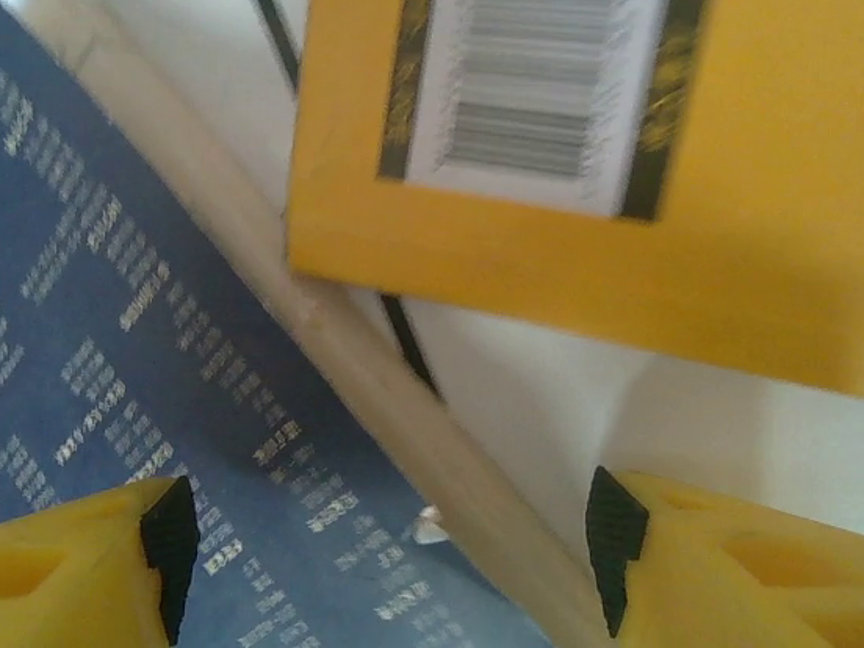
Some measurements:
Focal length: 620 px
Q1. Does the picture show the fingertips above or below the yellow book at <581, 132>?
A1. below

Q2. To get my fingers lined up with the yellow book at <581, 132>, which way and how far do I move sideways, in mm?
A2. right by 25

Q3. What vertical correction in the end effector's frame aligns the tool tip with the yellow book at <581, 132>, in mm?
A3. up by 53

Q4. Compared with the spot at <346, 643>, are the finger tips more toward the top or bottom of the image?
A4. top

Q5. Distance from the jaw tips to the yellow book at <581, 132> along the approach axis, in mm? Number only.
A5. 13

